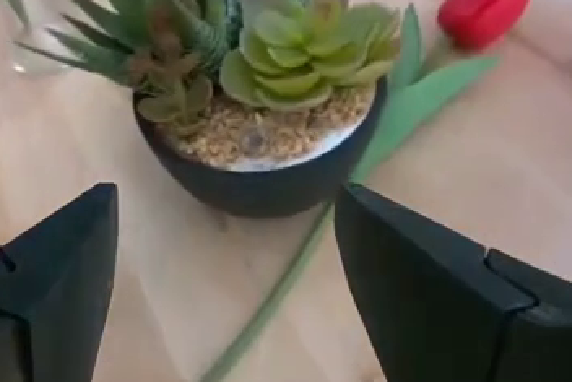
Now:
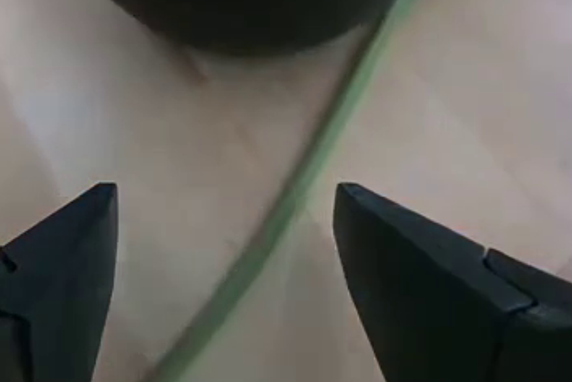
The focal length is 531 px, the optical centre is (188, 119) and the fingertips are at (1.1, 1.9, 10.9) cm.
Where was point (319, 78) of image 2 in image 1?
[295, 234]
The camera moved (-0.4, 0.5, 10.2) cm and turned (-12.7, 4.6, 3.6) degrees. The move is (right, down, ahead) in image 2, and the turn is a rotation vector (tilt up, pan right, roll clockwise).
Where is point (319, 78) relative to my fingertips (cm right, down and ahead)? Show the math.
Same point in image 1: (295, 234)
Lens distortion: small
Without the rotation = (295, 234) rotated by (12.7, -4.6, -3.6) degrees = (252, 109)
Parallax in x = 252 - 319 = -67 px
Pixels from centre = 252 - 188 = 64 px
Depth = (focal length * move right - pixels from centre * move ahead) / parallax = (531 * (-0.4) - 64 * 10.2) / (-67) = (-212.4 - 652.8) / (-67) = -865.2 / (-67) = 12.9 cm
Right of the camera = (x - centre x) * depth / focal length = (319 - 188) * 12.9 / 531 = 3.2 cm
Down from the camera = (y - centre y) * depth / focal length = (78 - 119) * 12.9 / 531 = -1.0 cm
Offset = (right, down, depth) - fingertips = (3.2, -1.0, 12.9) - (1.1, 1.9, 10.9) = (2.1, -2.9, 2.0) cm
Is that point where the fingertips would close? no
